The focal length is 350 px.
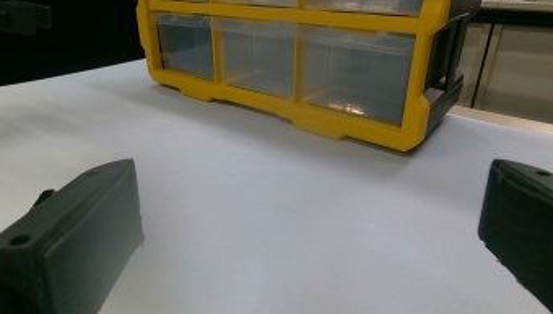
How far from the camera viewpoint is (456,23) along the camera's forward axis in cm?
31.4

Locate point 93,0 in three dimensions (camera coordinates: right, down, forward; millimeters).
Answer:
(-467, -399, 885)

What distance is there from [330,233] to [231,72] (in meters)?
0.267

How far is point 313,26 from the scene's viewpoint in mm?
333

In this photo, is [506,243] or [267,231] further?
[267,231]

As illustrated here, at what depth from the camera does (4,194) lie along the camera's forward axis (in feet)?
0.884

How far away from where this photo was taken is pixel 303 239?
0.226 meters

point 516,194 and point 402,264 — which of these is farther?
point 402,264

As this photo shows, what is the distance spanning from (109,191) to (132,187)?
0.011 metres

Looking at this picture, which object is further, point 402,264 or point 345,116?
point 345,116

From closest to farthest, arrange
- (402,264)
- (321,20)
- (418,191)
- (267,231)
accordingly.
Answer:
(402,264) → (267,231) → (418,191) → (321,20)

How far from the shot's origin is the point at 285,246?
22.1 cm

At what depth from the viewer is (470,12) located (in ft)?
1.060

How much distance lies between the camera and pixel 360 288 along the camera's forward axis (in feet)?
0.628

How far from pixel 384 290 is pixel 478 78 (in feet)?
4.631

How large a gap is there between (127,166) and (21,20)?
0.297 metres

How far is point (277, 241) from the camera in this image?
225mm

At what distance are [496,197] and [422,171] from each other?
231mm

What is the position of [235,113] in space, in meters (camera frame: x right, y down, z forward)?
(-0.049, -0.052, 0.419)

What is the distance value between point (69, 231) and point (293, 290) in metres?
0.148

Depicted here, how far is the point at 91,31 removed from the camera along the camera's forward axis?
905 millimetres

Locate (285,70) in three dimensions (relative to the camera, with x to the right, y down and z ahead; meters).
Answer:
(0.010, -0.094, 0.381)

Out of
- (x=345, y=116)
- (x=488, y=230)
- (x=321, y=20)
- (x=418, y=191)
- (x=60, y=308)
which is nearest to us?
(x=60, y=308)
